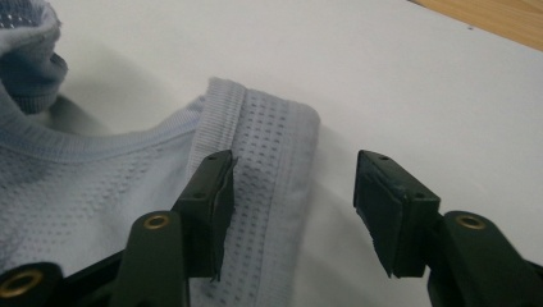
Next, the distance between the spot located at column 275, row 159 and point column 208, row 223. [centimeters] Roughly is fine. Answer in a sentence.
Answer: The spot located at column 275, row 159 and point column 208, row 223 sit about 4 cm from each other.
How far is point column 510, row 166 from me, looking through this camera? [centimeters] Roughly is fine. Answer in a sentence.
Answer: The distance from the camera to point column 510, row 166 comes out to 13 cm.
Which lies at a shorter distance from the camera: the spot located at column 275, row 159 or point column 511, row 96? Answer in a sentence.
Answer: Between the spot located at column 275, row 159 and point column 511, row 96, the one closer to the camera is the spot located at column 275, row 159.
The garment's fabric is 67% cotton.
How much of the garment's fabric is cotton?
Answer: 67%
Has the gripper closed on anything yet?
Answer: No, its jaws are open, with one over the cloth and the other out past the cloth's edge.
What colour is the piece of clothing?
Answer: Light blue
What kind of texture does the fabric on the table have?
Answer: It has rows of small, evenly spaced dots that look like tiny holes.
